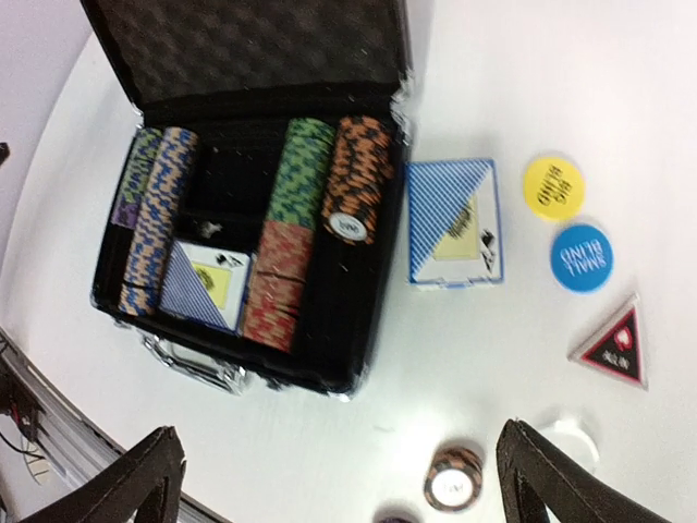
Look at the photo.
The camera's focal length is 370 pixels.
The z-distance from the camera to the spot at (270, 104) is 0.291 meters.
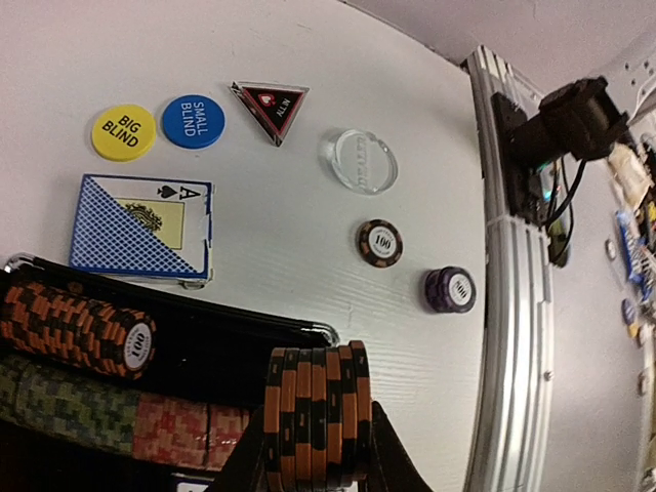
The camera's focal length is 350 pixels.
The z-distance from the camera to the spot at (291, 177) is 0.273 meters.
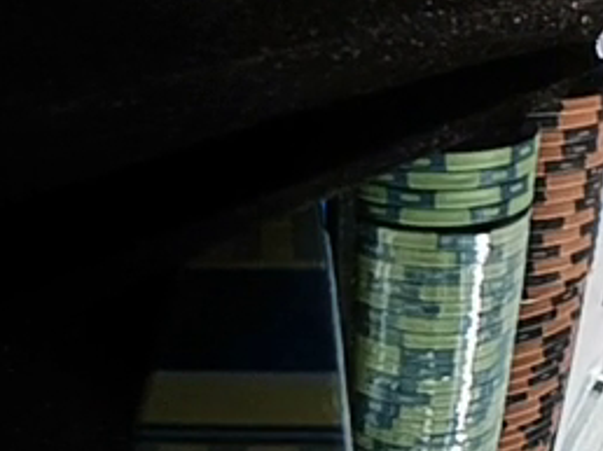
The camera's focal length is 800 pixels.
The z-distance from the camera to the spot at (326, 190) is 0.106 meters.
